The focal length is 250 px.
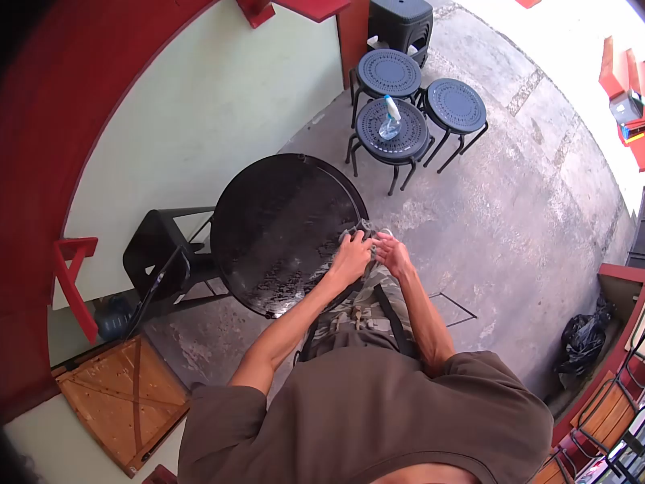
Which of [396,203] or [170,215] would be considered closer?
[170,215]

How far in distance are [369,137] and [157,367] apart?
7.212ft

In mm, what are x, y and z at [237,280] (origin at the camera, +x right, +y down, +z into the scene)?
(-252, 112, 694)

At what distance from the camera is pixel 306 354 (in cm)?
51.1

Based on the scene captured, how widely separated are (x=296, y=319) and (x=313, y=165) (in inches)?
16.62

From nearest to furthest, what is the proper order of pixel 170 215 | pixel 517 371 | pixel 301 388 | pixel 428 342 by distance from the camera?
pixel 301 388 < pixel 428 342 < pixel 170 215 < pixel 517 371

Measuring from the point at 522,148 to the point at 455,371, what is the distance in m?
1.751

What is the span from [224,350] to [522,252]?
2.121 m

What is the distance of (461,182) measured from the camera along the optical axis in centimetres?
130.0

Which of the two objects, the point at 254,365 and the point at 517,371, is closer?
the point at 254,365

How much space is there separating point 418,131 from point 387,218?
583mm

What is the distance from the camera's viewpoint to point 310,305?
0.458m

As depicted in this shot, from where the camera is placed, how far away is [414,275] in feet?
1.783

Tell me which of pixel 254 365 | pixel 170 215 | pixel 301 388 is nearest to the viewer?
pixel 301 388

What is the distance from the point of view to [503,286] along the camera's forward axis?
1.249 m

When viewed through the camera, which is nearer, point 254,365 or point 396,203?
point 254,365

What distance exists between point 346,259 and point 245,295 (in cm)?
33.5

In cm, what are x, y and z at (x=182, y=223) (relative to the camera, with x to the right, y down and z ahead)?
(-78.2, -10.6, 122.0)

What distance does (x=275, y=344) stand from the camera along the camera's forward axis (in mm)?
386

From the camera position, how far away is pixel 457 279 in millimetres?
1280

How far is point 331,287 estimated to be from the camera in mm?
496

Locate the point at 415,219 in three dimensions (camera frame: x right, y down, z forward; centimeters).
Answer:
(52.2, -13.3, 133.1)

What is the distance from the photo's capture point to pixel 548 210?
3.885 ft
